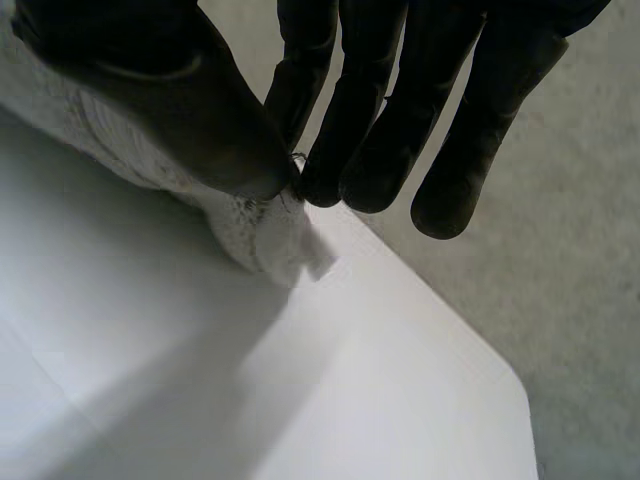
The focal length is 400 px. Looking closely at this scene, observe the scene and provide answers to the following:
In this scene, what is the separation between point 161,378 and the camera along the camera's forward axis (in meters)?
0.247

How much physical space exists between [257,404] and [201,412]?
45 mm

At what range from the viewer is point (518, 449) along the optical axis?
47.6 centimetres

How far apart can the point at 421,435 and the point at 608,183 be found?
438 mm

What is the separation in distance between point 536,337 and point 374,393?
0.391 metres

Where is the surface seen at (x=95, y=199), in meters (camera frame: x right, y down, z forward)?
(-0.177, -0.030, 0.313)

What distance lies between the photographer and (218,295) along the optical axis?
0.330 metres

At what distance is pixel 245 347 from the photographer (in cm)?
31.0

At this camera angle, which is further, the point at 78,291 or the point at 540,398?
the point at 540,398

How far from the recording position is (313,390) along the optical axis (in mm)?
323

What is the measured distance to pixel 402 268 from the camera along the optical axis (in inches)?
25.77

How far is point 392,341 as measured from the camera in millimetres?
463

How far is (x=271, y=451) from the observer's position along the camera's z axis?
261mm

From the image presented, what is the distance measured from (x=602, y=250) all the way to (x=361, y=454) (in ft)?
1.576

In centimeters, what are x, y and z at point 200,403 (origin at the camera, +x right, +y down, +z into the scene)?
(-7.5, 10.7, 25.2)

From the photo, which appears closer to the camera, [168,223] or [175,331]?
[175,331]

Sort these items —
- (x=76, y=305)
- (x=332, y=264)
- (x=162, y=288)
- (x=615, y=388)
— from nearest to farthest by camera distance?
(x=76, y=305)
(x=162, y=288)
(x=332, y=264)
(x=615, y=388)

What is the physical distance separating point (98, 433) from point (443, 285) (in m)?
0.568

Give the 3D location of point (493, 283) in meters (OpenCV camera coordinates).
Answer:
(0.286, 0.076, 0.634)

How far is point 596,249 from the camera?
56.6cm

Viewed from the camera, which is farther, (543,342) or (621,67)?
(543,342)

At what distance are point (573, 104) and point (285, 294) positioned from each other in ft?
1.565

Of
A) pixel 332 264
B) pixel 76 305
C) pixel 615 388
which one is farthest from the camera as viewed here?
pixel 615 388
